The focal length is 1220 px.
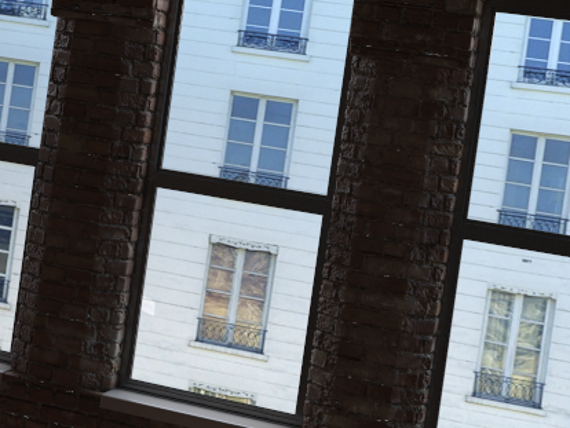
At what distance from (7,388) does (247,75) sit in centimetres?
187

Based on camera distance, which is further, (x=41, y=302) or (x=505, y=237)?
(x=41, y=302)

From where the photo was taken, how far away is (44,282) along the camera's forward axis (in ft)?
19.0

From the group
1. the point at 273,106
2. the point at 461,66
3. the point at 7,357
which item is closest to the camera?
the point at 461,66

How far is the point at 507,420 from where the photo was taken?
17.6 feet

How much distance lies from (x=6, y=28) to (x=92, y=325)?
1.53 m

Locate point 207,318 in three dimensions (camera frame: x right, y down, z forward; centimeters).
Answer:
(-36, 48, 575)

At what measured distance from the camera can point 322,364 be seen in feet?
17.9

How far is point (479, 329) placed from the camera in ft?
17.6

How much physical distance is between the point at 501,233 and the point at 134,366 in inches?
73.2

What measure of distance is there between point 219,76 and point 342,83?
594 millimetres

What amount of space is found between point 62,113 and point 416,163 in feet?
5.56

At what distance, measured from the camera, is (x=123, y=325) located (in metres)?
5.83

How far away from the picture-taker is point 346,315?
5.37 metres

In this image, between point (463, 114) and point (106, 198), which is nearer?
point (463, 114)

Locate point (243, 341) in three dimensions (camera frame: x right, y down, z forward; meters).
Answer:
(-0.19, 0.59, 5.70)

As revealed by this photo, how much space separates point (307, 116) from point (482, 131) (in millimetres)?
802

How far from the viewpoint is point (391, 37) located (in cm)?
519

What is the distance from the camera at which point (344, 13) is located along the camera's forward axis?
5.48 meters

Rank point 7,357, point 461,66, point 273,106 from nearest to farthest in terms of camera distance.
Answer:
1. point 461,66
2. point 273,106
3. point 7,357

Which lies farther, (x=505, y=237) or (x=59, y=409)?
(x=59, y=409)

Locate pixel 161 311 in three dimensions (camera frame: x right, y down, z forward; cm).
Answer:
(-58, 46, 581)

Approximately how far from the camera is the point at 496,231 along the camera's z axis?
5.32 m
